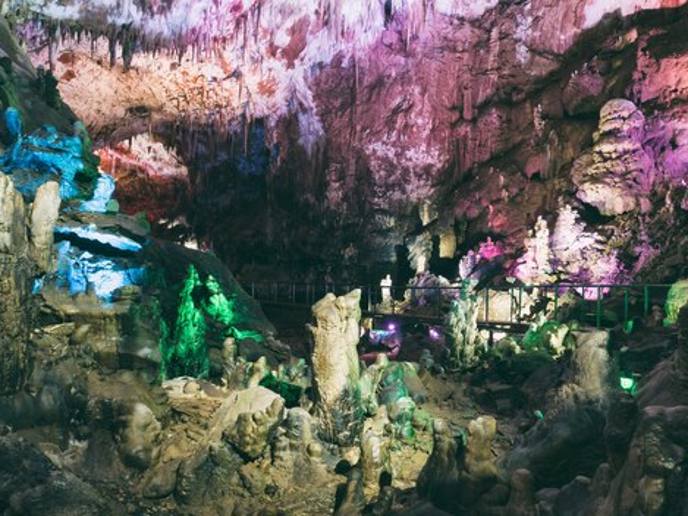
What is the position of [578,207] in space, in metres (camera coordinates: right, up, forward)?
(7.54, 1.63, 19.99)

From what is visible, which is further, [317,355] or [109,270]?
[109,270]

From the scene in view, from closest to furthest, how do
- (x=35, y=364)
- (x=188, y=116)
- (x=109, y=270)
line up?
(x=35, y=364)
(x=109, y=270)
(x=188, y=116)

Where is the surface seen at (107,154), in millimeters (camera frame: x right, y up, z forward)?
(-10346, 4539, 28209)

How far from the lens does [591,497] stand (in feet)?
14.7

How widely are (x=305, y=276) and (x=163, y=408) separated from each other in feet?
58.3

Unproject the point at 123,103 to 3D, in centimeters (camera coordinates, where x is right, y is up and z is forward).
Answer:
(-887, 625, 2594)

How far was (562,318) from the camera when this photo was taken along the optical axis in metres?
15.0

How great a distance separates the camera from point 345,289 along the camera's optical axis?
2424cm

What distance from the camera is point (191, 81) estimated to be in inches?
953

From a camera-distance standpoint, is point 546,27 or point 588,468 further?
point 546,27

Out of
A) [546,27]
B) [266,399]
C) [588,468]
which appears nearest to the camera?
[588,468]

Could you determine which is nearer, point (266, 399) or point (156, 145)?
point (266, 399)

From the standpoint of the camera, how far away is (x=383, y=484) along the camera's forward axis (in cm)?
734

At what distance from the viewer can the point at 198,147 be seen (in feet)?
89.8

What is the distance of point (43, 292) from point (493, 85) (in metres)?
16.9

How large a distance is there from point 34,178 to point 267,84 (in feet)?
36.9

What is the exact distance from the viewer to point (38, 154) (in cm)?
1543

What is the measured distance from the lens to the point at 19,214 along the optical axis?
31.2 feet

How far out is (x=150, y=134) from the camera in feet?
89.3

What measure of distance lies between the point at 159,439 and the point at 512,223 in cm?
1622

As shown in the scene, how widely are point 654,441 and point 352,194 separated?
21662mm

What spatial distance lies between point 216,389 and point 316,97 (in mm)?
16377
